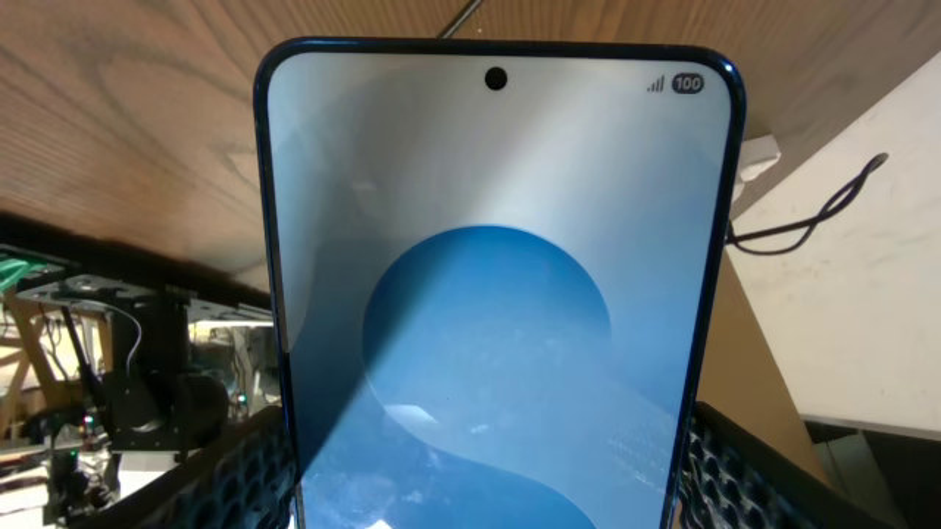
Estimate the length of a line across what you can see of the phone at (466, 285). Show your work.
Actual span ~ 7.4 cm
Edges: (271, 281), (714, 291)
Span in pixels = sqrt((714 - 271)**2 + (291 - 281)**2) = 443 px
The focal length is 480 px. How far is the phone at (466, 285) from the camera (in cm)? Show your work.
Depth = focal length * actual span / span in pixels = 480 * 7.4 / 443 = 8.0 cm
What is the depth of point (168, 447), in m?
0.389
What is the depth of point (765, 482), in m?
0.065
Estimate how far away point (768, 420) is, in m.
0.831
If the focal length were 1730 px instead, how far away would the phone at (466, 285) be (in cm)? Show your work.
Depth = focal length * actual span / span in pixels = 1730 * 7.4 / 443 = 28.9 cm
